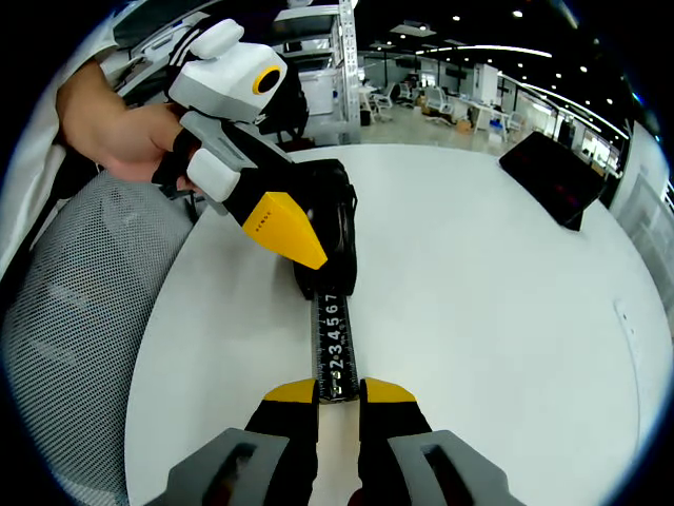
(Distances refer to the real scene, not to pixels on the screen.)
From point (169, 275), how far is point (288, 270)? About 0.16m.
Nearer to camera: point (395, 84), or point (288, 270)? point (288, 270)
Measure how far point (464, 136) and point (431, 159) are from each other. Best guess: 3.42m.
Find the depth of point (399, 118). It's about 3.18m away.
